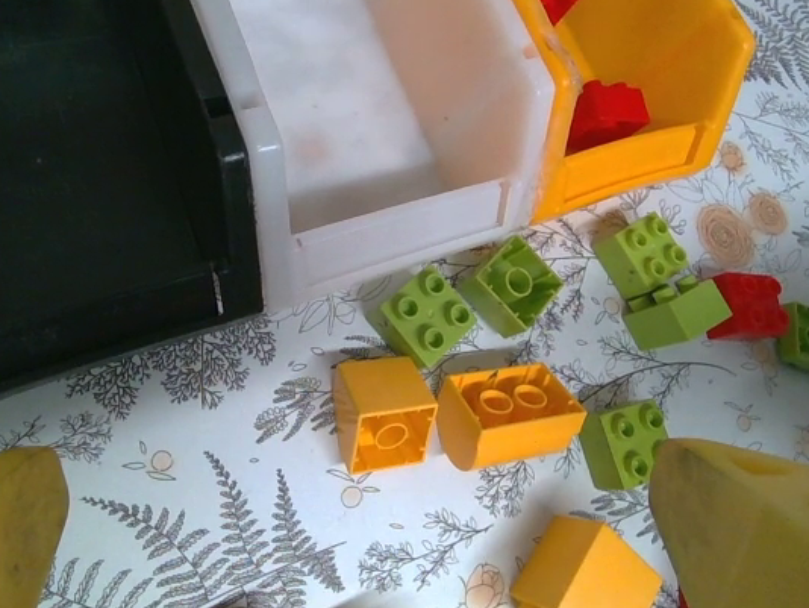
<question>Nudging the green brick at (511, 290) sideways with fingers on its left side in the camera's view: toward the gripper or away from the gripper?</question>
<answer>Away from the gripper.</answer>
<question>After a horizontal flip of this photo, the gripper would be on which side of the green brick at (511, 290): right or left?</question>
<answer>Right.</answer>
